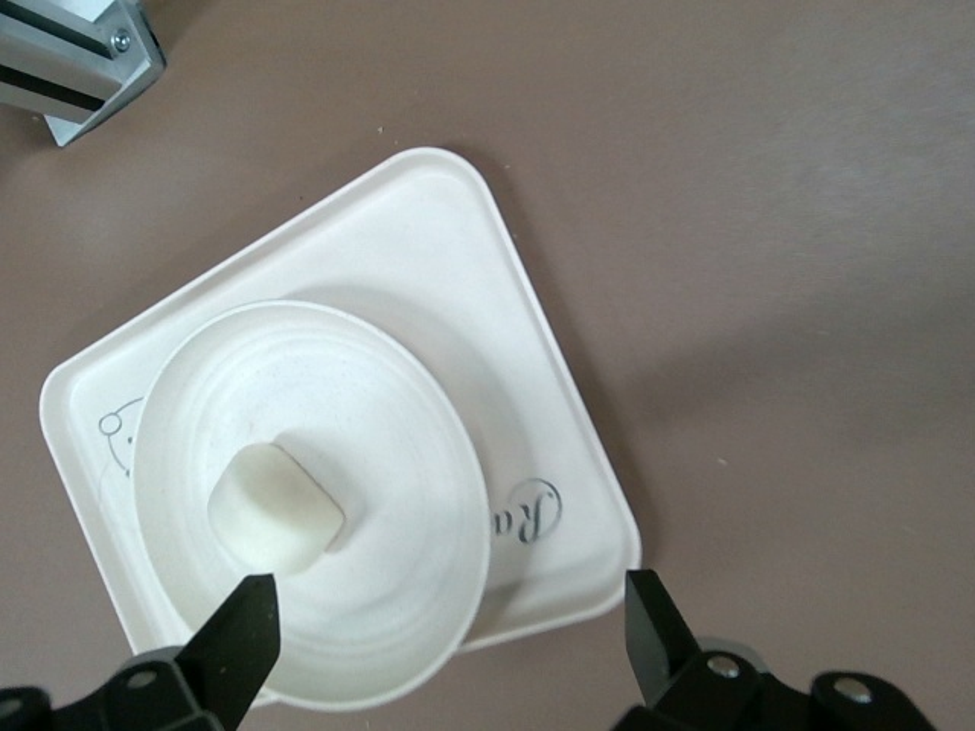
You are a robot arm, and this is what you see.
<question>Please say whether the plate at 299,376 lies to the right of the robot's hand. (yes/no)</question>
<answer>no</answer>
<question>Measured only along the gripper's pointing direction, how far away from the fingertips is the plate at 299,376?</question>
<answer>The approach depth from the fingertips to the plate at 299,376 is about 13.6 centimetres.</answer>
